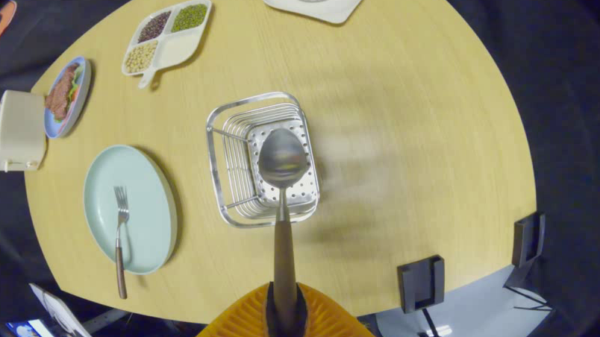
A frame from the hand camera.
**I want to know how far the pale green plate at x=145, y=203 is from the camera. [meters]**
About 0.280 m.

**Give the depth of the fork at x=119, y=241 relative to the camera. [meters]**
Depth: 0.269 m.

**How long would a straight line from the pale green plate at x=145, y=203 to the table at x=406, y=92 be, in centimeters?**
Around 37.3 cm.

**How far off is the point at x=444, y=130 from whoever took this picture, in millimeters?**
Its depth is about 239 mm.

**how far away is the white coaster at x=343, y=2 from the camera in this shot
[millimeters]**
About 252 mm.

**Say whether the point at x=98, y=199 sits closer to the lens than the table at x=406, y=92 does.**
nope

